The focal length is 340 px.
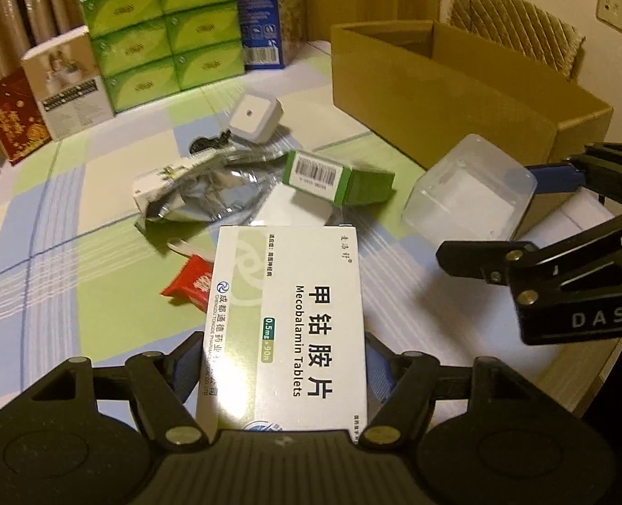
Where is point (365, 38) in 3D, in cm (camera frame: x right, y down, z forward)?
(7.0, -25.2, 34.2)

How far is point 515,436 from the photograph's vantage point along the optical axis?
0.175 ft

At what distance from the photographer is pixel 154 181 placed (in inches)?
12.91

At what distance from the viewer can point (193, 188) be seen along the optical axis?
0.299 m

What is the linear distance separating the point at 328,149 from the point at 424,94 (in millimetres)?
138

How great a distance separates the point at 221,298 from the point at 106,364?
0.156 metres

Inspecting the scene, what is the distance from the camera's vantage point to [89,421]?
0.177 ft

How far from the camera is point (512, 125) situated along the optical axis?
0.770ft

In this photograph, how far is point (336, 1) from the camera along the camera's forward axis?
0.681 metres

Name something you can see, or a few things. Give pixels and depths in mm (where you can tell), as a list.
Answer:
- white Mecobalamin tablet box (290, 312): 142 mm
- open cardboard box (450, 98): 284 mm
- checked tablecloth (63, 221): 333 mm
- red packet (192, 283): 246 mm
- white adapter (252, 117): 393 mm
- clear case (468, 199)

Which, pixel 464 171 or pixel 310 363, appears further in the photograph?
pixel 464 171

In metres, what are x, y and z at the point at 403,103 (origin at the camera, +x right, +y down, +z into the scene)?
(0.106, -0.167, 0.347)

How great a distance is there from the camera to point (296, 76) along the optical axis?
57.4cm

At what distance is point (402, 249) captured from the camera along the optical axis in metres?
0.293

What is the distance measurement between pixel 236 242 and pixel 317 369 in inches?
2.78

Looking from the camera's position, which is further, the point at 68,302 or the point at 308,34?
the point at 308,34

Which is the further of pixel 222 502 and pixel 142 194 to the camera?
pixel 142 194

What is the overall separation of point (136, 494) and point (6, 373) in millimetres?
305
